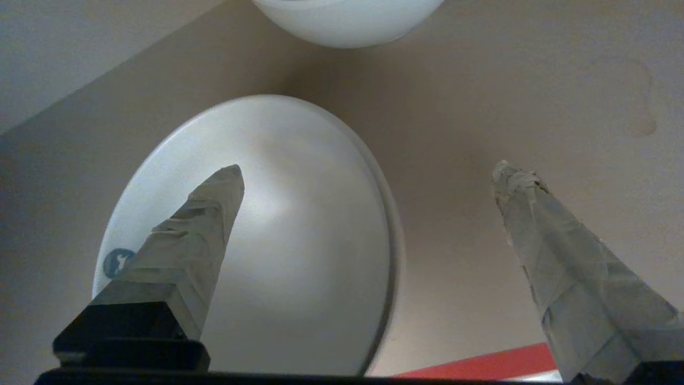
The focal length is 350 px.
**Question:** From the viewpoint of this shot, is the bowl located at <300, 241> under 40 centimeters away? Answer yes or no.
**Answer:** Yes

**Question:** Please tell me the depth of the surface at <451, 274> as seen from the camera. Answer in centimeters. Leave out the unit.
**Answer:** 14.6

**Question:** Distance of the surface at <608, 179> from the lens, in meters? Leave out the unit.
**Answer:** 0.132

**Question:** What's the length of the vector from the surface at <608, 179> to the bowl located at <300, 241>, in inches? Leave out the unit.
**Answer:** 5.1

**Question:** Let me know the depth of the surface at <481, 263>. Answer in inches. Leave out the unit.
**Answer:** 5.6

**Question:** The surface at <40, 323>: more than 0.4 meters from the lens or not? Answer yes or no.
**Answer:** No

